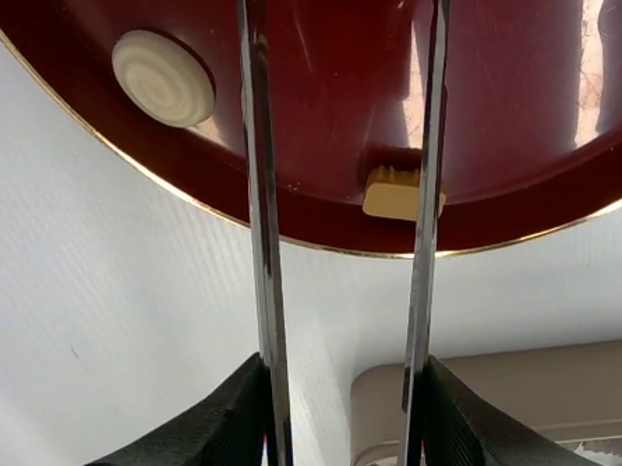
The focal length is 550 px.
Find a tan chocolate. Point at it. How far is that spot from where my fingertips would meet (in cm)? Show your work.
Where the fingertips would meet: pixel (343, 364), depth ≈ 14.9 cm
Tan chocolate: pixel (393, 193), depth ≈ 21.5 cm
Ahead = object depth − fingertip depth = 21.5 − 14.9 = 6.6 cm
Right of the fingertips ≈ 1.8 cm
Down from the fingertips ≈ -5.9 cm
Distance = √(ahead² + right² + down²) = √(6.6² + 1.8² + (-5.9)²) = 9.0 cm
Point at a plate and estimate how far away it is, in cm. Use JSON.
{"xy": [522, 101], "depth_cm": 21.0}
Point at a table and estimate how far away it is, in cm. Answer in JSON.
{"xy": [48, 309], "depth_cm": 27.6}
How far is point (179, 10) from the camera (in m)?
0.191
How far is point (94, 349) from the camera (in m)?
0.294
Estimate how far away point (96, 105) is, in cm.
19.5
